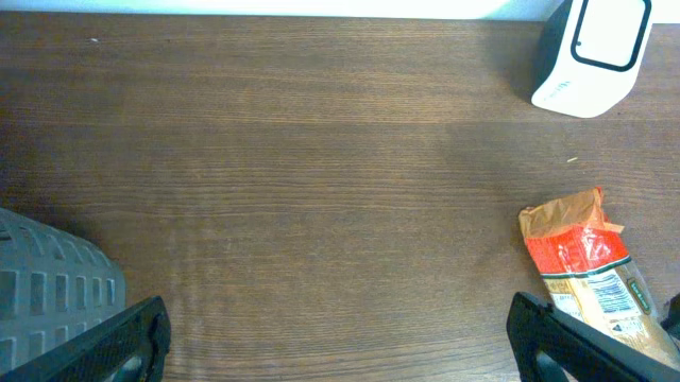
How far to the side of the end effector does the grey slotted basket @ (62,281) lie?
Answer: left 18.9 centimetres
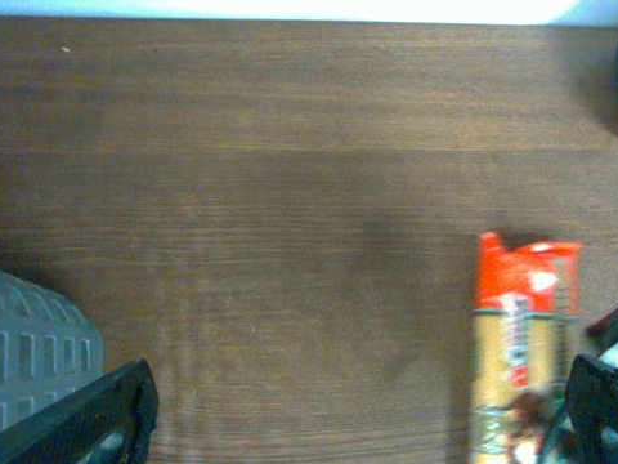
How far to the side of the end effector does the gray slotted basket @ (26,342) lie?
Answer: left 18.9 centimetres
